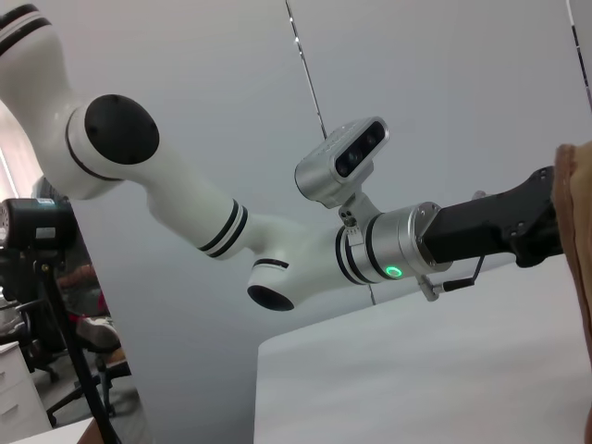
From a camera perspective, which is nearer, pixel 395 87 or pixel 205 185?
pixel 205 185

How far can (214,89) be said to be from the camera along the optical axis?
2.704 feet

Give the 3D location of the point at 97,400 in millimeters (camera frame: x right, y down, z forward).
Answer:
(-600, 519, 1659)

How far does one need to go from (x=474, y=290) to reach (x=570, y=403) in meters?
0.337

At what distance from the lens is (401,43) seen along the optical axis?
837 millimetres

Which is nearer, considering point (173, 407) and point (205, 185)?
point (205, 185)

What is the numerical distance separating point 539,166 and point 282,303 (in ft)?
1.713

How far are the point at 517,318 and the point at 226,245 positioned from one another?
35.3 cm

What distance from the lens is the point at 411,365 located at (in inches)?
23.94

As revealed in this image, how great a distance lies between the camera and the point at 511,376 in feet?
1.722

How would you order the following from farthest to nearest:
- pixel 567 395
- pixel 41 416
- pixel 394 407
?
pixel 41 416 > pixel 394 407 > pixel 567 395

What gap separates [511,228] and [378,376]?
25.8cm

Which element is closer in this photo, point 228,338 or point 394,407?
point 394,407

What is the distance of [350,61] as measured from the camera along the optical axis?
834 millimetres

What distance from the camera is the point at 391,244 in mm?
482

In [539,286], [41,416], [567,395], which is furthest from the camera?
[41,416]

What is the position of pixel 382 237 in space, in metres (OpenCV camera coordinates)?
(0.070, 0.012, 0.489)

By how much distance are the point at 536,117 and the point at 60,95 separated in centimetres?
69.1

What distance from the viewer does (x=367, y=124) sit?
48.9 cm

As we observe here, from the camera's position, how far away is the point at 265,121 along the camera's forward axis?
2.736 ft

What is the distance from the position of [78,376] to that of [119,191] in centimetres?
102.5

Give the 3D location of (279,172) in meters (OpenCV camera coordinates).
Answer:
(-0.034, -0.077, 0.843)

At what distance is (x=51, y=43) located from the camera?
1.415ft
